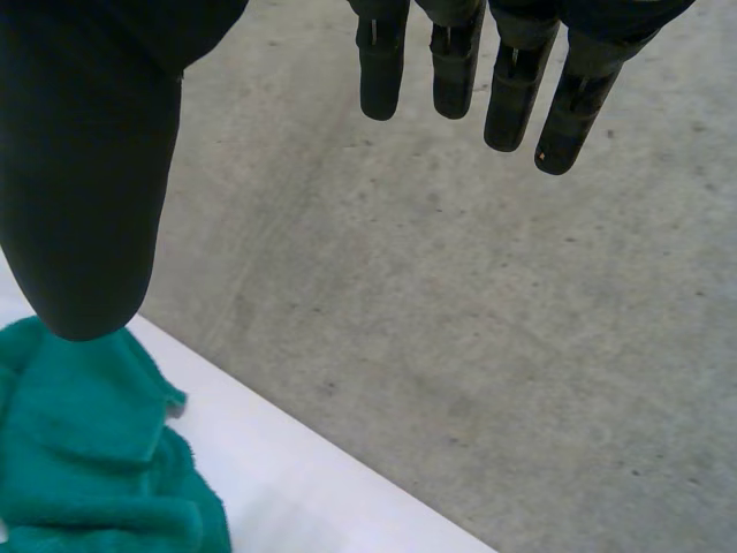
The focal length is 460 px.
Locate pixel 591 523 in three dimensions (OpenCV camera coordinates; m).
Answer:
(0.325, 0.360, 0.644)

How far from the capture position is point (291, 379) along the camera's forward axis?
71.4cm

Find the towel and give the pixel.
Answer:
(93, 462)

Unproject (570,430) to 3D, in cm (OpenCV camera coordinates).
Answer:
(29.5, 22.5, 64.4)

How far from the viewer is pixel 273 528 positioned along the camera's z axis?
517 mm

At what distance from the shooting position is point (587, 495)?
2.112 feet

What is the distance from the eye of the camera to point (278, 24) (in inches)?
27.25

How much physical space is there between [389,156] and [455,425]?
1.349 feet

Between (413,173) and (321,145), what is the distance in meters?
0.147

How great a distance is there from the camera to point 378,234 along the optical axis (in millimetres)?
679

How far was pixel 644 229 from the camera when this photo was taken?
2.010 ft

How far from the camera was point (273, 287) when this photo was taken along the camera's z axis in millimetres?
713

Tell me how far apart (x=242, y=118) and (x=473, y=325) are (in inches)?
18.77

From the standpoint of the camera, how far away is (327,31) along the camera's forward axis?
67.9 centimetres

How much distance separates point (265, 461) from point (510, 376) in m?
0.361
